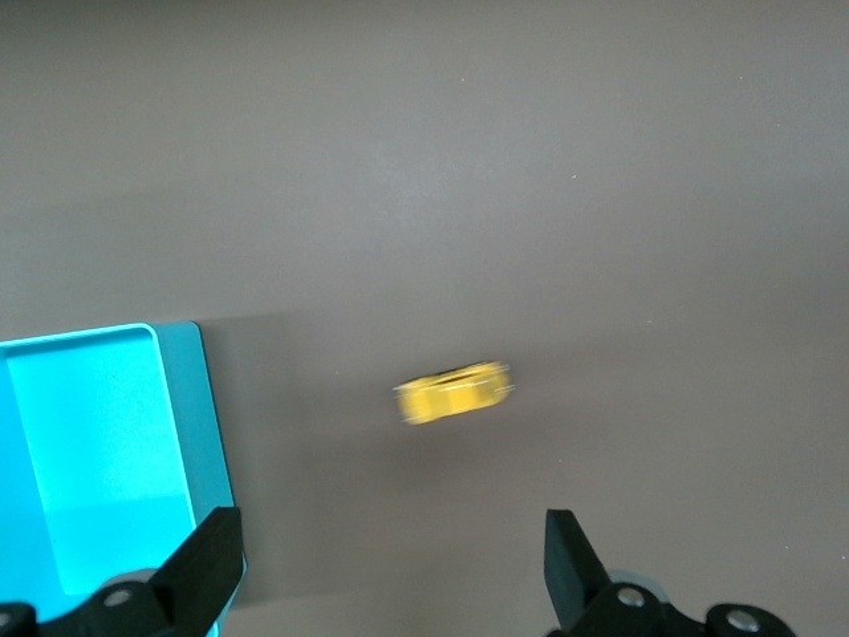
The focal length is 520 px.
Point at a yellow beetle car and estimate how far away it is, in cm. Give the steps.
Pixel: (479, 385)
Opposite edges: (399, 406), (508, 378)
Apparent span = sqrt((508 - 399)**2 + (406 - 378)**2) = 113 px
Actual span ~ 12.4 cm
Depth = focal length * actual span / apparent span = 520 * 12.4 / 113 = 57.1 cm
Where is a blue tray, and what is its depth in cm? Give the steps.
Pixel: (113, 465)
Opposite edges: (86, 330), (120, 573)
Apparent span = sqrt((120 - 86)**2 + (573 - 330)**2) = 245 px
Actual span ~ 29.2 cm
Depth = focal length * actual span / apparent span = 520 * 29.2 / 245 = 62.0 cm
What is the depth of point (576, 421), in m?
0.570
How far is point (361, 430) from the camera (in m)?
0.576
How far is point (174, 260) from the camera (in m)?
0.554
